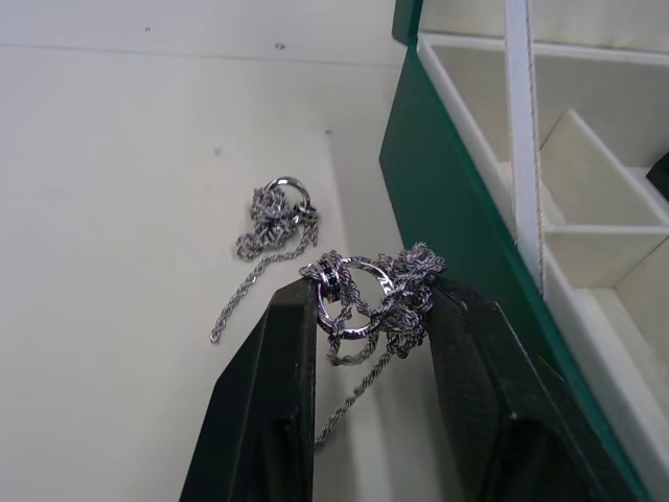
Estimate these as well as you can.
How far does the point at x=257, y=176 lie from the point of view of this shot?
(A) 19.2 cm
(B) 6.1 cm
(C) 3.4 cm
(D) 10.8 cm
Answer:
A
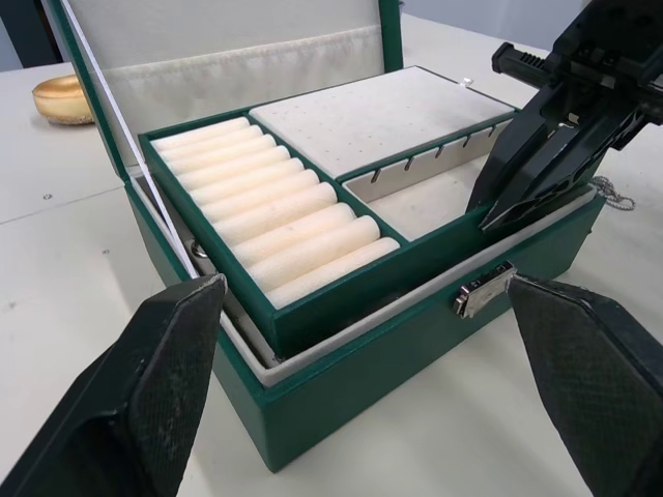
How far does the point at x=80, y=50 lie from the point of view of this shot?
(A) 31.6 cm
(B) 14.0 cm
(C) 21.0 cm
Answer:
C
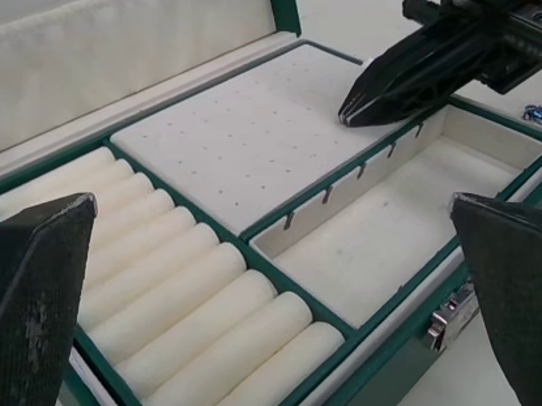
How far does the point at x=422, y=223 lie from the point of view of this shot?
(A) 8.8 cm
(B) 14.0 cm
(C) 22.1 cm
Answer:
C
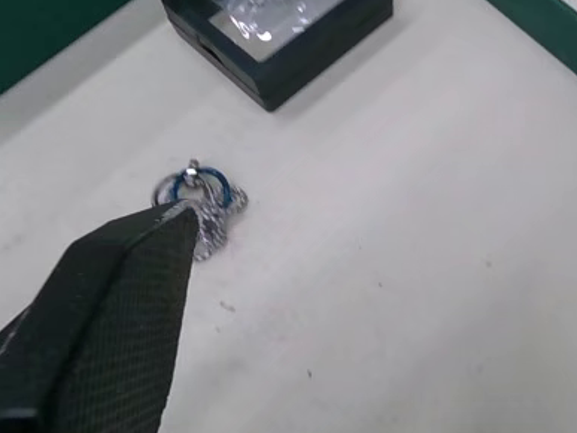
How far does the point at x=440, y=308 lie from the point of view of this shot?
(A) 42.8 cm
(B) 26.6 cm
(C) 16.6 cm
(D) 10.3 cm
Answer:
C
